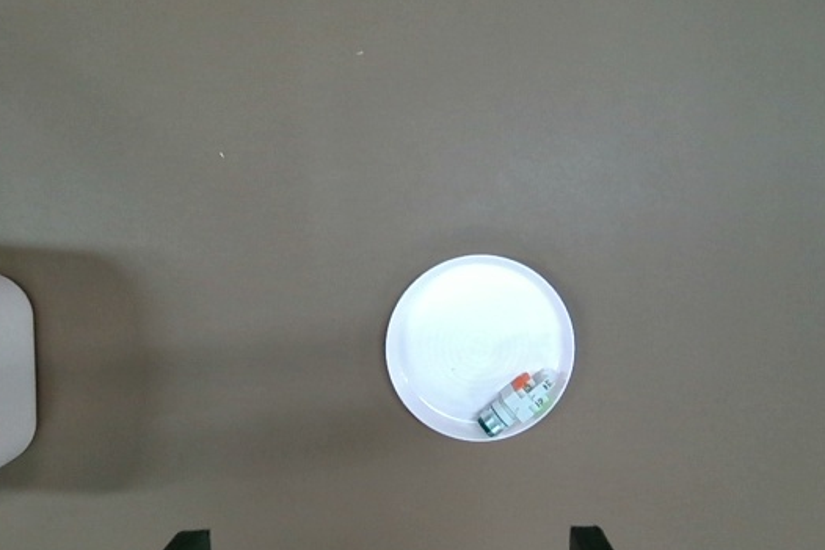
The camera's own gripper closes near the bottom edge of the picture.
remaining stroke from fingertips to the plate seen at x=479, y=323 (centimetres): 44
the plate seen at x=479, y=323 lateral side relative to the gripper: right
